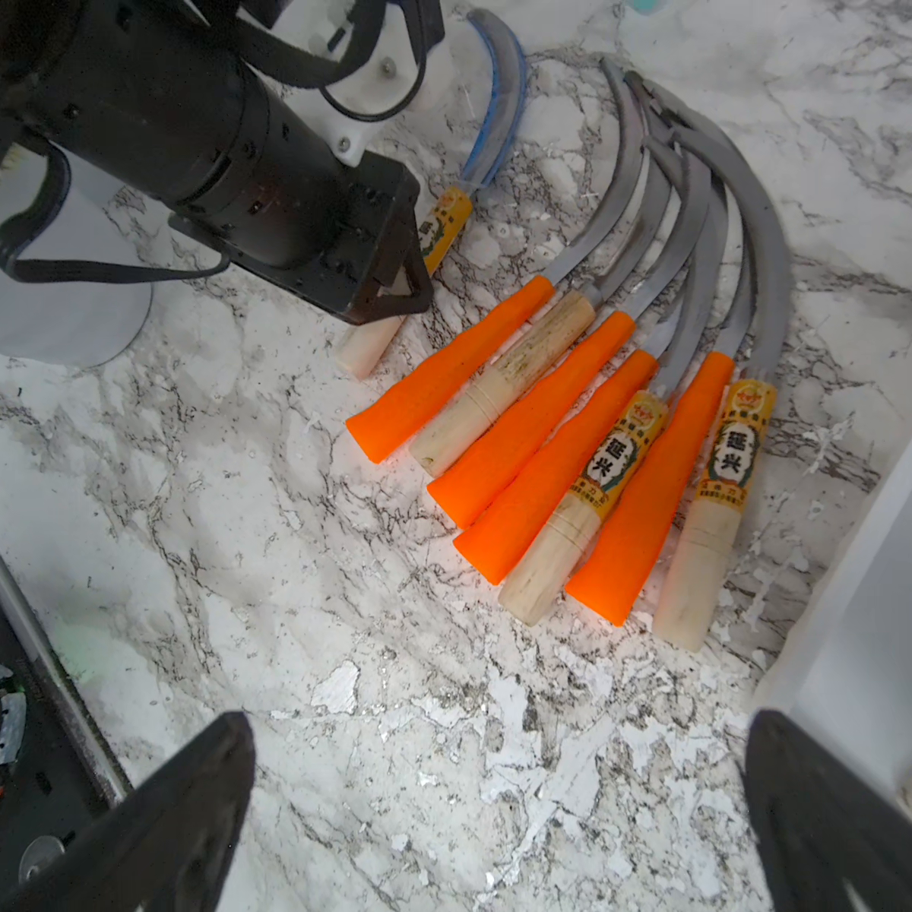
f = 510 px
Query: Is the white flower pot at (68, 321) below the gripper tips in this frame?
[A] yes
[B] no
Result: [B]
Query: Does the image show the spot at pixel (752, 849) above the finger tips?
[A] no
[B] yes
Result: [A]
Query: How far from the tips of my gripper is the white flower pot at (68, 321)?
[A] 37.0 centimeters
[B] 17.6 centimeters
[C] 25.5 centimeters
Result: [A]
